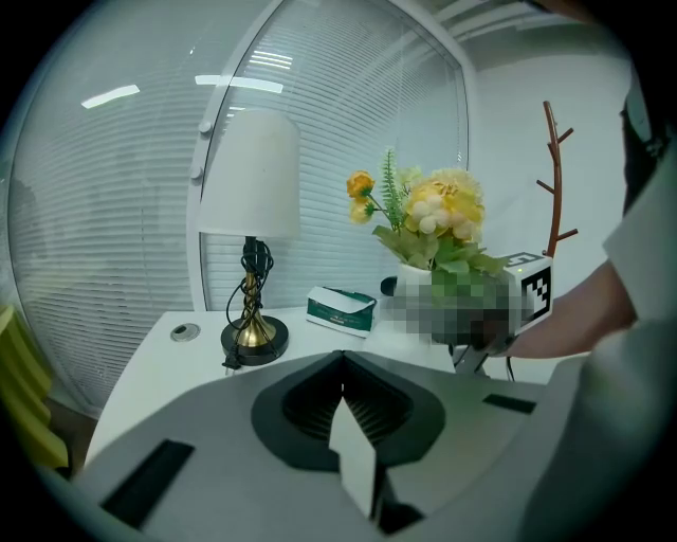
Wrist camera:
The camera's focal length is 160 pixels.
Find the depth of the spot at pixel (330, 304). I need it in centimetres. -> I'd estimate 34.6 cm.
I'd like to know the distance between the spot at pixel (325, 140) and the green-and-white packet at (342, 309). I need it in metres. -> About 0.439 m, straight-line.
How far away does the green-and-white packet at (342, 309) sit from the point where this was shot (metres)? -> I'd estimate 0.336 m.
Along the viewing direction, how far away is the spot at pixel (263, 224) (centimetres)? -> It's roughly 16.6 cm from the lens.
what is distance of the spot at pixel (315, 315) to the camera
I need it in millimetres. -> Roughly 362 mm from the viewpoint.
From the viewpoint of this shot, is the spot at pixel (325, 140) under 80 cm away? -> Yes.
